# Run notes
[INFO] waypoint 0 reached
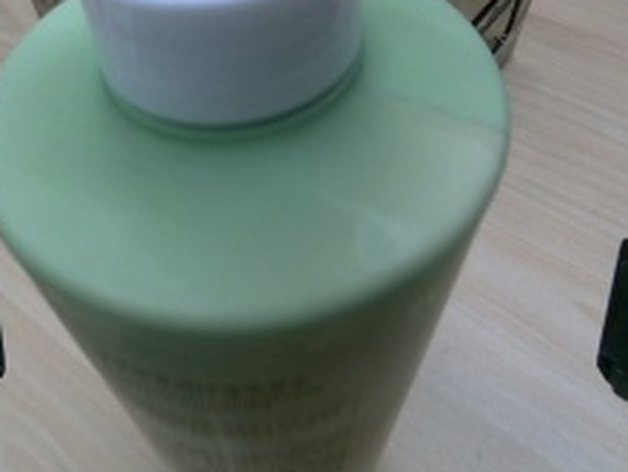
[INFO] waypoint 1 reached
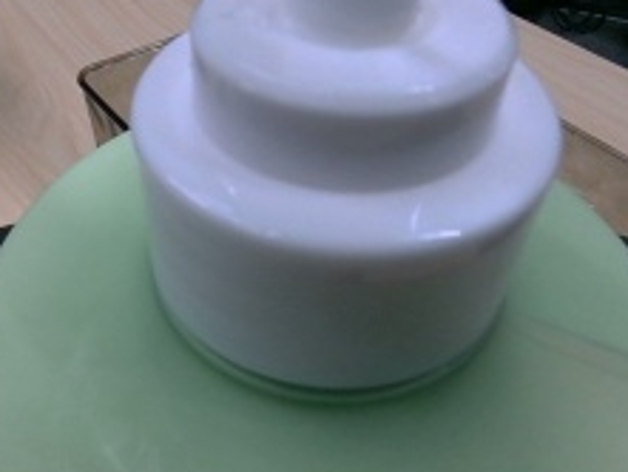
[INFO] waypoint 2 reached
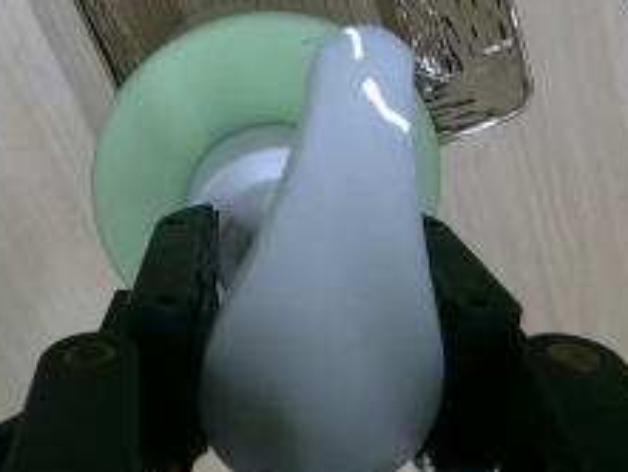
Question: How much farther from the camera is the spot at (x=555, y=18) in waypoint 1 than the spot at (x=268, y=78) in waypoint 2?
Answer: 154.2cm

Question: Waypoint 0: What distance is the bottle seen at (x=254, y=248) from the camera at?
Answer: roughly 8.0cm

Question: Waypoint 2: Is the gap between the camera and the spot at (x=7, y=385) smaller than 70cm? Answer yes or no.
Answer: yes

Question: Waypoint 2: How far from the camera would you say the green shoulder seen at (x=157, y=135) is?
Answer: roughly 16.6cm

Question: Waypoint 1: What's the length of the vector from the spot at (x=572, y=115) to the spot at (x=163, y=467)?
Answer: roughly 41.3cm

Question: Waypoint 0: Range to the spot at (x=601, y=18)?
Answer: roughly 38.9cm

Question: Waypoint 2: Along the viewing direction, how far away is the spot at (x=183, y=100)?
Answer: roughly 16.4cm

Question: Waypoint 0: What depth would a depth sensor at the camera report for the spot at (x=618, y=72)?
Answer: roughly 36.2cm

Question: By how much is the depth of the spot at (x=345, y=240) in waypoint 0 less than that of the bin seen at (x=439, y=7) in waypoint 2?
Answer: 23.0cm

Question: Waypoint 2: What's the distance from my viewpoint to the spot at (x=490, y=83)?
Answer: roughly 28.6cm

